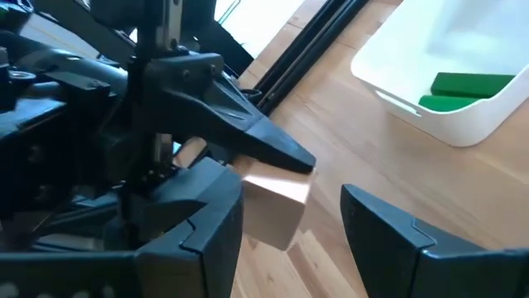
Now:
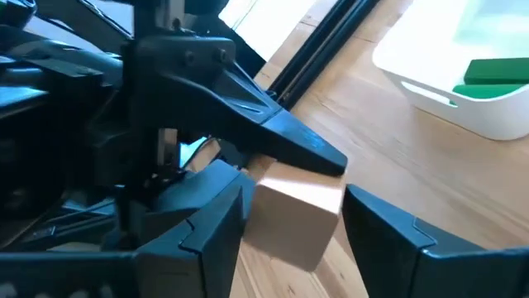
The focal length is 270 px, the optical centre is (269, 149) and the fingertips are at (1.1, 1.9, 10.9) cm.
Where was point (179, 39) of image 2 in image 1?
[178, 59]
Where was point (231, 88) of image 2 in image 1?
[219, 98]
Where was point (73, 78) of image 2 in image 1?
[87, 90]
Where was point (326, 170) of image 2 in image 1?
[297, 169]
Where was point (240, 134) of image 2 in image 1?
[227, 139]
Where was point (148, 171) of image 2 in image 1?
[146, 168]
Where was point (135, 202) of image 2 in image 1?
[135, 194]
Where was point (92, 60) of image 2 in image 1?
[98, 72]
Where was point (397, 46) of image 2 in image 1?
[374, 57]
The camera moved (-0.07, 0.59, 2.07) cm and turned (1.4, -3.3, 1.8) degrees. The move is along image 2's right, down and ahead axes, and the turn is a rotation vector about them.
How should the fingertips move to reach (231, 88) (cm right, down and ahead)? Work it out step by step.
Same point in image 1: (219, 98)
Lens distortion: small
Corrected for the turn = (219, 98) rotated by (-1.4, 3.3, -1.8) degrees = (234, 107)
Shift in y = 107 - 88 = 19 px
Pixels from centre = 107 - 149 = -42 px
Depth = (focal length * move down - pixels from centre * move ahead) / shift = (270 * 0.59 - (-42) * 2.07) / 19 = (159.3 - (-86.94)) / 19 = 246.24 / 19 = 13.0 cm
Right of the camera = (x - centre x) * depth / focal length = (231 - 269) * 13.0 / 270 = -1.8 cm
Down from the camera = (y - centre y) * depth / focal length = (88 - 149) * 13.0 / 270 = -2.9 cm
From the fingertips = (right, down, depth) - fingertips = (-1.8, -2.9, 13.0) - (1.1, 1.9, 10.9) = (-2.9, -4.8, 2.1) cm
Is that point where the fingertips would close? no
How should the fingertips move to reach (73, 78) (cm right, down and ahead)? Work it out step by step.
Same point in image 1: (87, 90)
Lens distortion: small
Corrected for the turn = (87, 90) rotated by (-1.4, 3.3, -1.8) degrees = (108, 104)
Shift in x = 108 - 73 = 35 px
Pixels from centre = 108 - 269 = -161 px
Depth = (focal length * move right - pixels from centre * move ahead) / shift = (270 * (-0.07) - (-161) * 2.07) / 35 = (-18.9 - (-333.27)) / 35 = 314.37 / 35 = 9.0 cm
Right of the camera = (x - centre x) * depth / focal length = (73 - 269) * 9.0 / 270 = -6.5 cm
Down from the camera = (y - centre y) * depth / focal length = (78 - 149) * 9.0 / 270 = -2.4 cm
From the fingertips = (right, down, depth) - fingertips = (-6.5, -2.4, 9.0) - (1.1, 1.9, 10.9) = (-7.6, -4.3, -1.9) cm
Is that point where the fingertips would close? no
